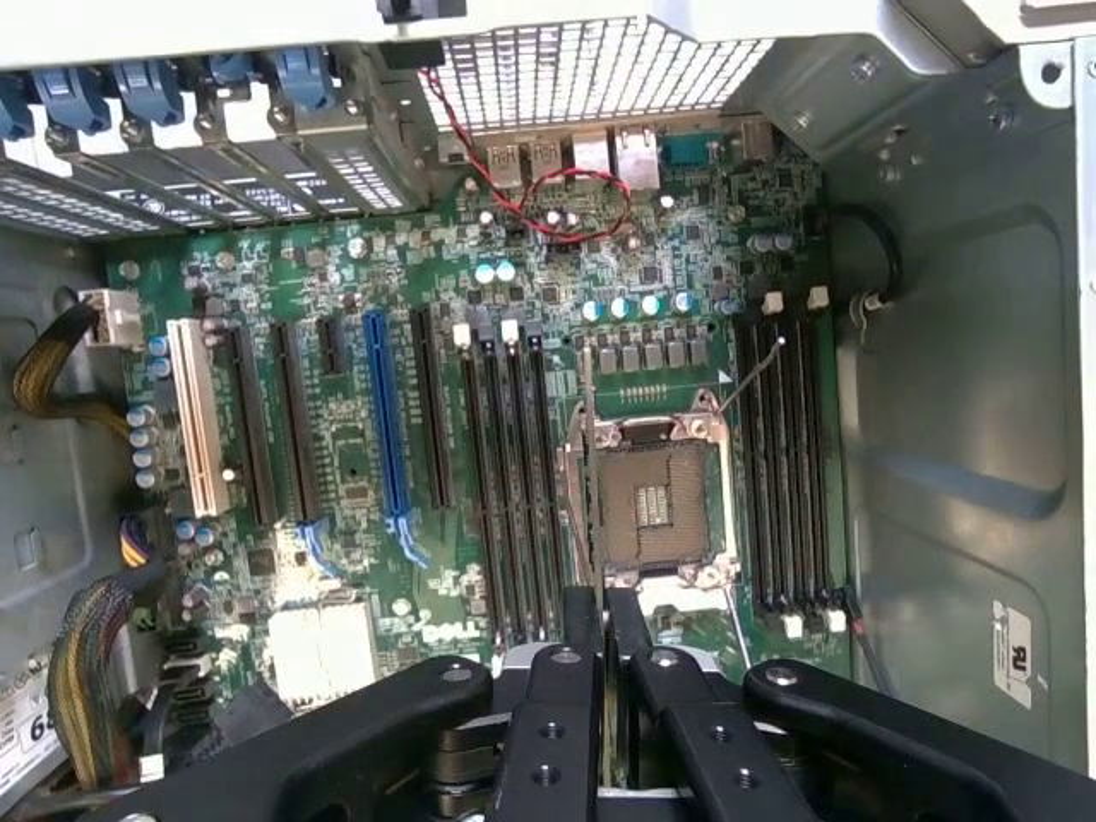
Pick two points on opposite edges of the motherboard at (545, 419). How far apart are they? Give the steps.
Physical span ~ 32.2 cm
Endpoints: (133, 447), (836, 400)
Apparent span = sqrt((836 - 133)**2 + (447 - 400)**2) = 705 px
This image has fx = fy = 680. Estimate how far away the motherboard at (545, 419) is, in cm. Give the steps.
Distance from the camera = focal length * physical span / apparent span = 680 * 32.2 / 705 = 31.1 cm
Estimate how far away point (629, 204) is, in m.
0.30
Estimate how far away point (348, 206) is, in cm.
27.9
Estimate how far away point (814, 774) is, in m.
0.10
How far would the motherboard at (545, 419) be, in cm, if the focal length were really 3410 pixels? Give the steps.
Distance from the camera = focal length * physical span / apparent span = 3410 * 32.2 / 705 = 155.7 cm
